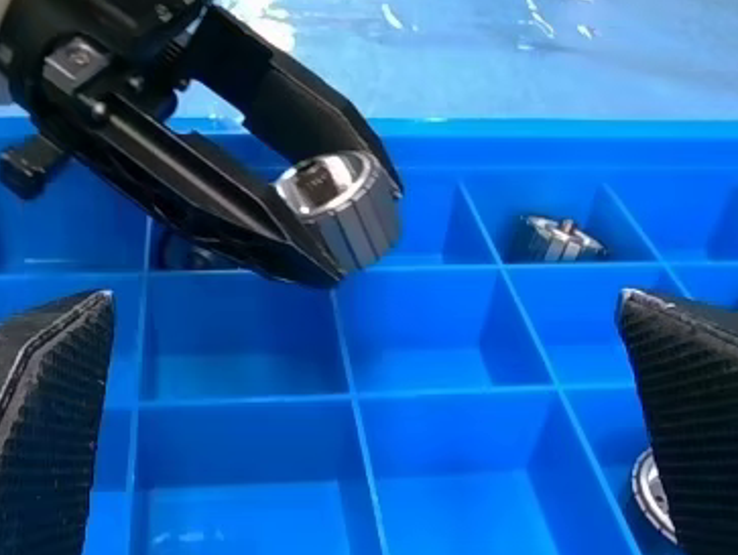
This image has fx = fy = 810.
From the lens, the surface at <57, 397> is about 3.1 in away.
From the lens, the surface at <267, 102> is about 9.2 in away.
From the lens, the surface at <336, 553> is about 8.2 in away.
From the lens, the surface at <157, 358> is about 9.2 in away.
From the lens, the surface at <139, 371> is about 8.4 in away.
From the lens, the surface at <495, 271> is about 9.8 in away.
